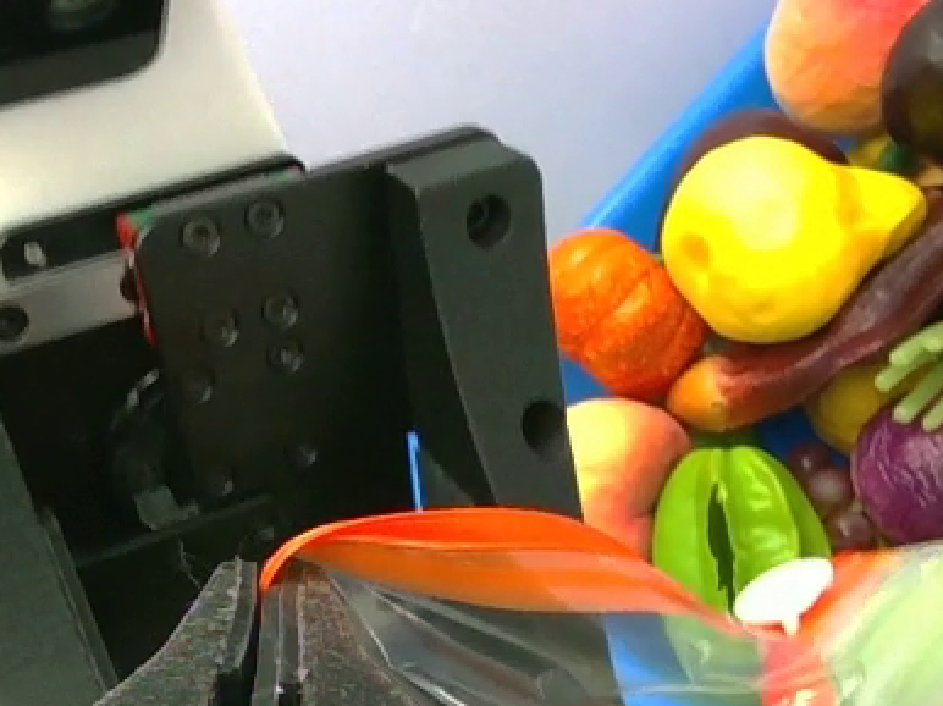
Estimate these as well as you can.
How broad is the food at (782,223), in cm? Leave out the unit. 7.1
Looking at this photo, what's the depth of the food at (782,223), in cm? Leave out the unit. 36.2
